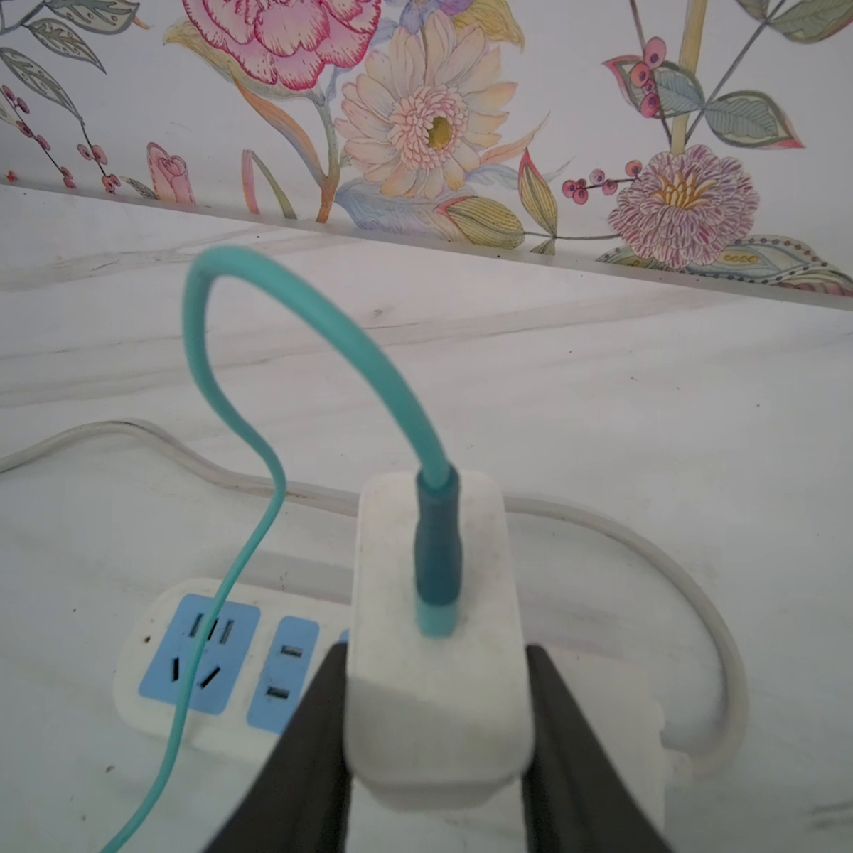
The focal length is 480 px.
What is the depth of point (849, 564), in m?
0.209
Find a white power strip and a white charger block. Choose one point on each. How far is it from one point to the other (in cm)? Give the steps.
White power strip: pixel (611, 688), depth ≈ 16.1 cm
White charger block: pixel (436, 700), depth ≈ 7.6 cm
Offset in the image plane ≈ 7.4 cm
Depth offset = 16.1 − 7.6 = 8.5 cm
Straight-line distance = √(offset in the image plane² + depth offset²) = √(7.4² + 8.5²) = 11.3 cm
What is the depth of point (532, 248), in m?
0.391
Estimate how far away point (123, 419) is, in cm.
28.3
